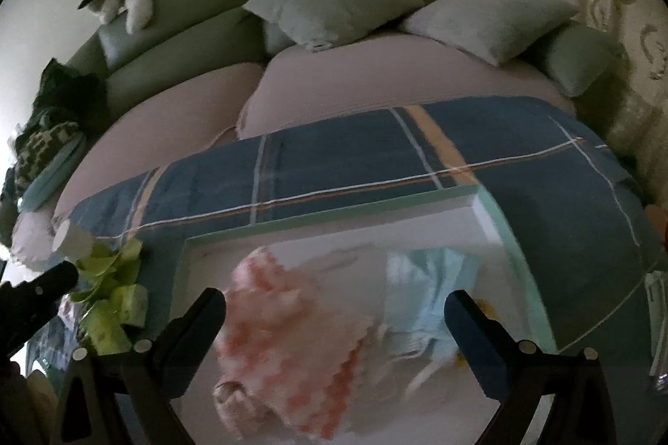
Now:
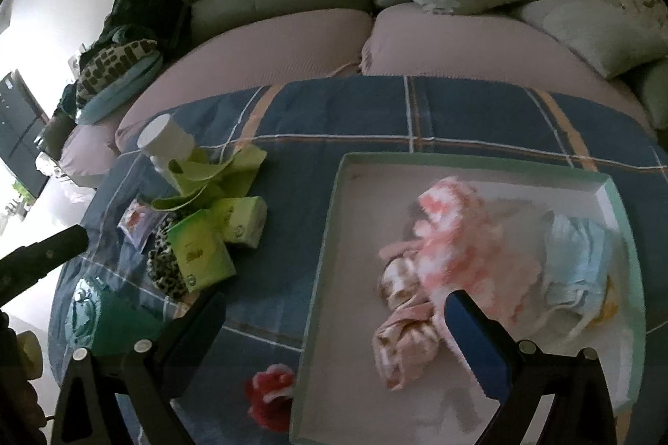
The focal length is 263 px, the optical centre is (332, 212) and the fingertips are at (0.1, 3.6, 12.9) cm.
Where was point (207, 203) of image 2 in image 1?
[108, 293]
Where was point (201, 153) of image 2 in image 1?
[103, 247]
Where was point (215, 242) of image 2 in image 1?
[112, 326]
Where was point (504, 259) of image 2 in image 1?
[317, 320]
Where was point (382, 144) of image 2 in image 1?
[229, 218]
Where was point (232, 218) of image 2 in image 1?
[123, 305]
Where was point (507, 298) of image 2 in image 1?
[328, 357]
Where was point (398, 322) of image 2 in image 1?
[224, 384]
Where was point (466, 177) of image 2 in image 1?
[297, 236]
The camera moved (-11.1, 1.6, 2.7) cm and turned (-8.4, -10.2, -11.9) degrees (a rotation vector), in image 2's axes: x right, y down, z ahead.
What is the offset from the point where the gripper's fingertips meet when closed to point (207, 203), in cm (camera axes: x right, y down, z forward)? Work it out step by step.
Match in image 1: (108, 293)
Lens distortion: too large to triangulate
Estimated depth ≈ 24.6 cm
Right of the camera ≈ -12.7 cm
Down from the camera ≈ -0.9 cm
Offset = (right, down, depth) - fingertips = (-12.7, -0.9, 24.6) - (0.1, 3.6, 12.9) = (-12.8, -4.5, 11.7) cm
Would the fingertips close on that exact spot? no
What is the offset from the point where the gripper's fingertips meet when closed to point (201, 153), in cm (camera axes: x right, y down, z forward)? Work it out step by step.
Match in image 1: (103, 247)
Lens distortion: too large to triangulate
Estimated depth ≈ 27.7 cm
Right of the camera ≈ -15.4 cm
Down from the camera ≈ -6.9 cm
Offset = (right, down, depth) - fingertips = (-15.4, -6.9, 27.7) - (0.1, 3.6, 12.9) = (-15.5, -10.5, 14.8) cm
Would the fingertips close on that exact spot? no
